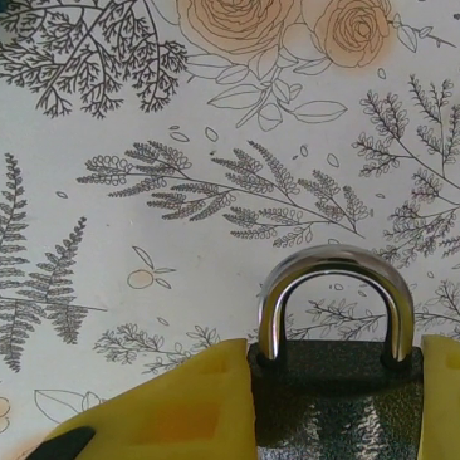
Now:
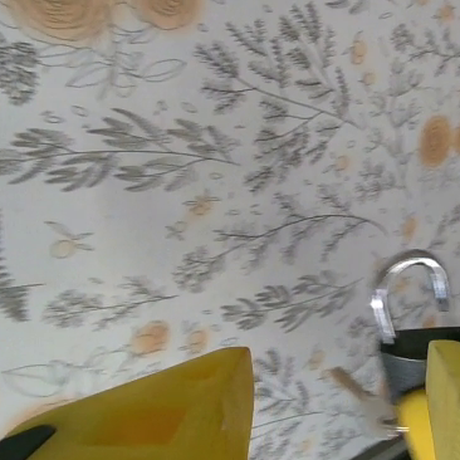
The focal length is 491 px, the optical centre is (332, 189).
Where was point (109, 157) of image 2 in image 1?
[225, 194]
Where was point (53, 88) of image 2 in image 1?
[191, 102]
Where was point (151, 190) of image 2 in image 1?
[257, 240]
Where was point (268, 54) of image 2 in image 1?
[443, 122]
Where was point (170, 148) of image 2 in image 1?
[294, 201]
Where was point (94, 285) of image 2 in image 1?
[159, 326]
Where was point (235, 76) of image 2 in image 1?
[398, 137]
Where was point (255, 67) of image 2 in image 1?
[424, 133]
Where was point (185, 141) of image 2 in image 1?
[314, 196]
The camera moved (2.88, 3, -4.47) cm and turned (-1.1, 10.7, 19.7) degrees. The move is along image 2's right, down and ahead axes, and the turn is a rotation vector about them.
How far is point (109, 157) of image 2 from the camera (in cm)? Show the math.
In image 1: (225, 194)
Lens distortion: small
Without the rotation = (225, 194) rotated by (1.1, -10.7, -19.7) degrees = (133, 239)
Disparity in y = 239 - 157 = 82 px
Pixels from centre = 239 - 189 = 50 px
Depth = (focal length × move down - pixels from centre × move ahead) / disparity = (491 × 3 - 50 × (-4.47)) / 82 = (1473 - (-223.5)) / 82 = 1696.5 / 82 = 20.7 cm
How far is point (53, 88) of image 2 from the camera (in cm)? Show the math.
In image 1: (191, 102)
Lens distortion: small
Without the rotation = (191, 102) rotated by (1.1, -10.7, -19.7) degrees = (61, 159)
Disparity in y = 159 - 88 = 71 px
Pixels from centre = 159 - 189 = -30 px
Depth = (focal length × move down - pixels from centre × move ahead) / disparity = (491 × 3 - (-30) × (-4.47)) / 71 = (1473 - 134.1) / 71 = 1338.9 / 71 = 18.9 cm
